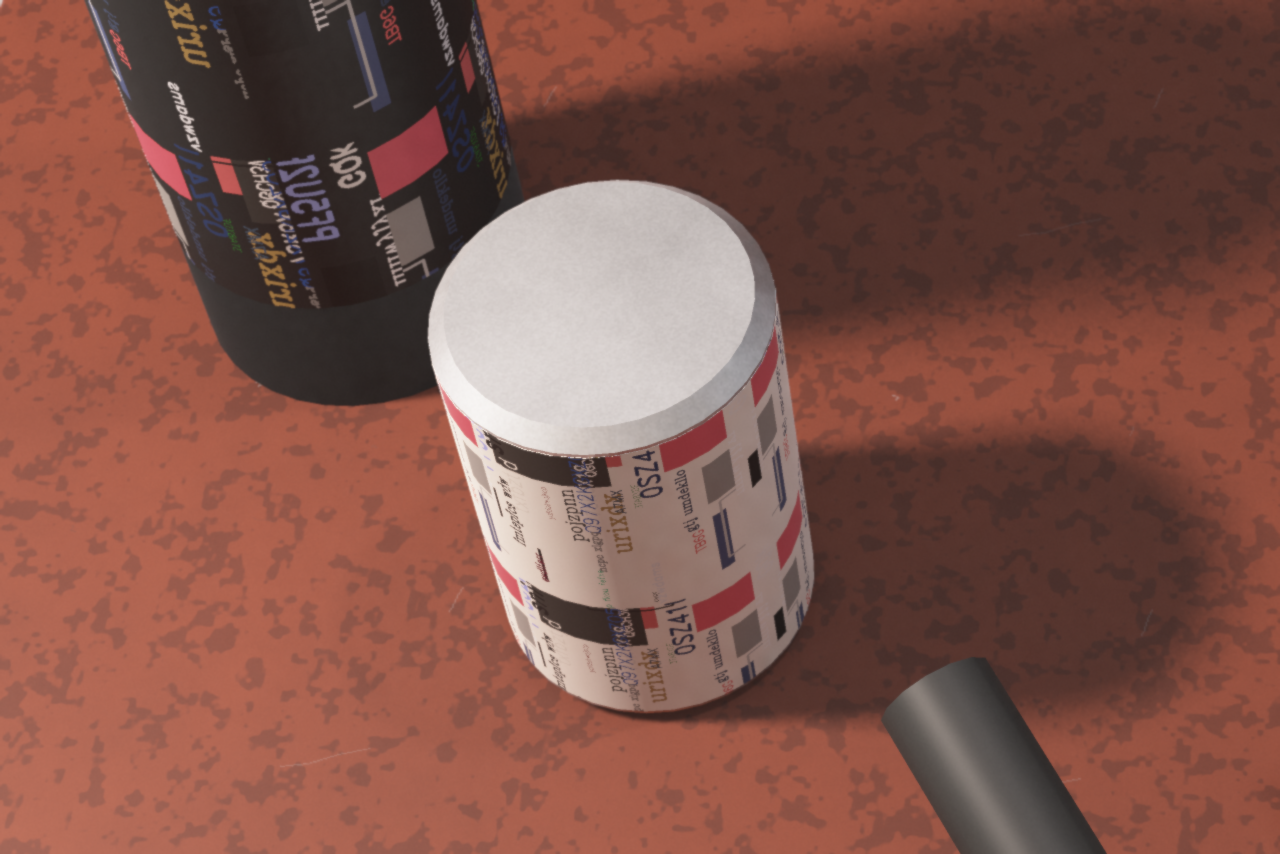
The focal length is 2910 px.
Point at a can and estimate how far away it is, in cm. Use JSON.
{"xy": [629, 441], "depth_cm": 59.1}
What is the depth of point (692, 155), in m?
0.779
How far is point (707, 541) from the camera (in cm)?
62.4
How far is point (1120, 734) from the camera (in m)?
0.658
